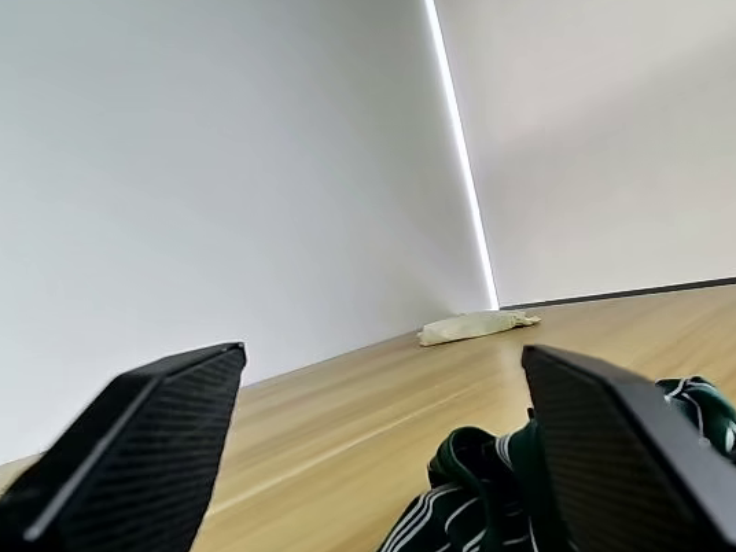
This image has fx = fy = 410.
[request] What's the depth of the bright strip @ [462, 155] in this frame? Tell me briefly.
[reply] It's 113.0 cm away.
[request] Verify: the point at [188, 435] has smaller depth from the camera than the point at [437, 267]. Answer yes or no.
[reply] Yes.
[request] Report the depth value at the point at [181, 260]. Tell me briefly.
[reply] Roughly 75.7 cm.
[request] The point at [452, 295]: how much farther than the point at [35, 191]? Tell me briefly.
[reply] My estimate is 43.3 cm.
[request] What is the distance between the camera and the point at [66, 100]? Tell me briefly.
[reply] Somewhere near 69.3 cm.
